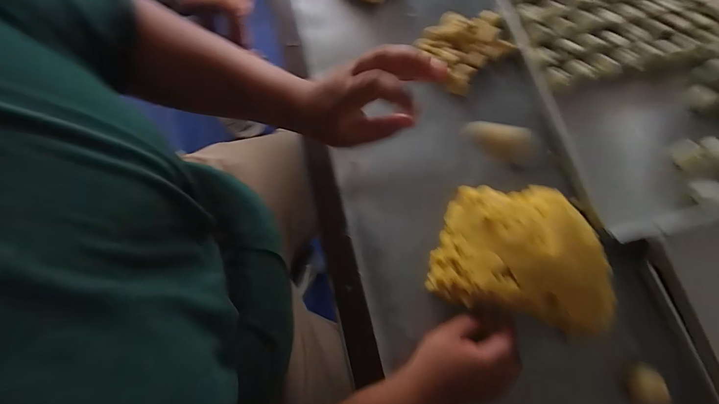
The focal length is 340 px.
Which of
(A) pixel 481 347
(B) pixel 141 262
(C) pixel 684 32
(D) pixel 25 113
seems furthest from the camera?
(C) pixel 684 32

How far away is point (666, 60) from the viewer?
52.2 centimetres

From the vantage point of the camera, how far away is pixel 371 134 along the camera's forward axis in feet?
1.105

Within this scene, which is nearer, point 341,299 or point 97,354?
point 97,354

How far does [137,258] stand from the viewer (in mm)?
206

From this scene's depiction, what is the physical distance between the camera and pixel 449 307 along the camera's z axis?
42.7 cm

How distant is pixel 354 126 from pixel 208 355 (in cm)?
22.7

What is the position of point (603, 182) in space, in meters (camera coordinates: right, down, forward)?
(0.355, -0.028, 0.490)

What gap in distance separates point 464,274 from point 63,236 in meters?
0.377

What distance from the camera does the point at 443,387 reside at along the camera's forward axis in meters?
0.367

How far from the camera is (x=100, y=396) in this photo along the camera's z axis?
0.164 m

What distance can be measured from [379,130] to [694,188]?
0.478 m

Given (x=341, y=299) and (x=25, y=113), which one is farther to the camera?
(x=341, y=299)

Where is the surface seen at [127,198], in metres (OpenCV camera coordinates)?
(-0.143, -0.002, 0.208)

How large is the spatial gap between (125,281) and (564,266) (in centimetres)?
39.9

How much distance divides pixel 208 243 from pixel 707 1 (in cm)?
83.7

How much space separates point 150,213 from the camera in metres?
0.225

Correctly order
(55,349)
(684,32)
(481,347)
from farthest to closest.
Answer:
(684,32), (481,347), (55,349)

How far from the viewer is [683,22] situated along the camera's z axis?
542 mm

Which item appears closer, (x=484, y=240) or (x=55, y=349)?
(x=55, y=349)

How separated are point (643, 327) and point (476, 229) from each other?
0.836 feet

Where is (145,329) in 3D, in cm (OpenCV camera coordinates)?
(-12.3, 7.3, 19.3)

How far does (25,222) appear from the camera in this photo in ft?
0.526
